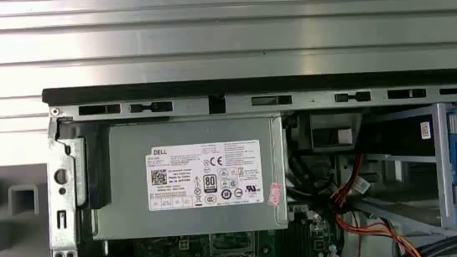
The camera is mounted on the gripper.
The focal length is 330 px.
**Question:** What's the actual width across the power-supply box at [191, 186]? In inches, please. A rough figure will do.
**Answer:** 3

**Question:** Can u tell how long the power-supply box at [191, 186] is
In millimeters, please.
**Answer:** 117

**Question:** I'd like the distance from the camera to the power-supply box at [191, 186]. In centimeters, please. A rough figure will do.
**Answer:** 22

